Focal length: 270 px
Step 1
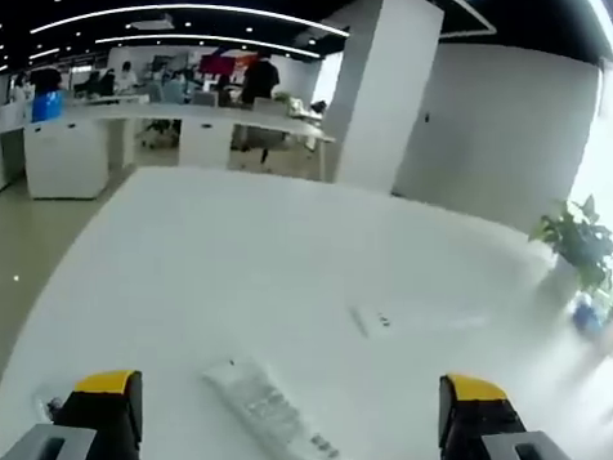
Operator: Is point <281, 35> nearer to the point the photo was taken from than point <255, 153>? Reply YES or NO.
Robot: NO
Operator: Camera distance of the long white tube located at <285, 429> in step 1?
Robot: 0.20 m
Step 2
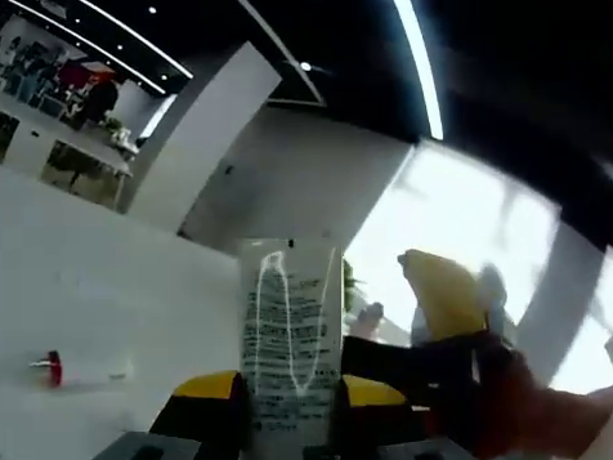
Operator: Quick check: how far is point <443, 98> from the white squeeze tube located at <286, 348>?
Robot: 2.83 m
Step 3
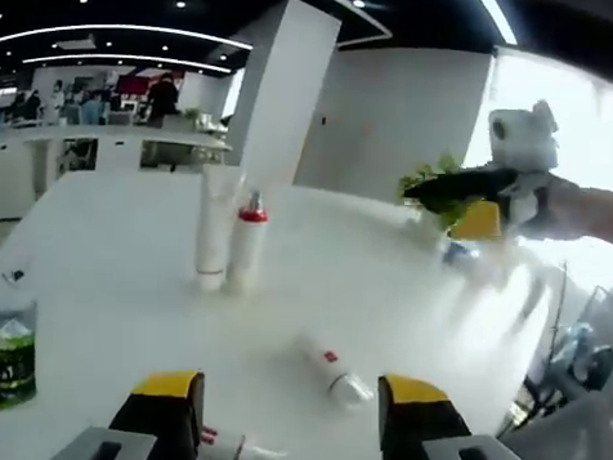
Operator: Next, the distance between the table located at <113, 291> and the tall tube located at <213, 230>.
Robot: 0.17 m
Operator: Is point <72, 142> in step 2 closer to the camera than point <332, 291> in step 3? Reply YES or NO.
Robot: NO
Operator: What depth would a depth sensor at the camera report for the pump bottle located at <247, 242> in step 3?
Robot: 0.37 m
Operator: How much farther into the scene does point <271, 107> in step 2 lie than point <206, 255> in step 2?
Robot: 2.49 m
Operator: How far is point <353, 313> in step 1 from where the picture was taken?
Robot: 0.37 m
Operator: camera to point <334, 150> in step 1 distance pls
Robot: 2.55 m
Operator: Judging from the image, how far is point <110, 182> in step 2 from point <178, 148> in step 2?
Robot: 1.13 m
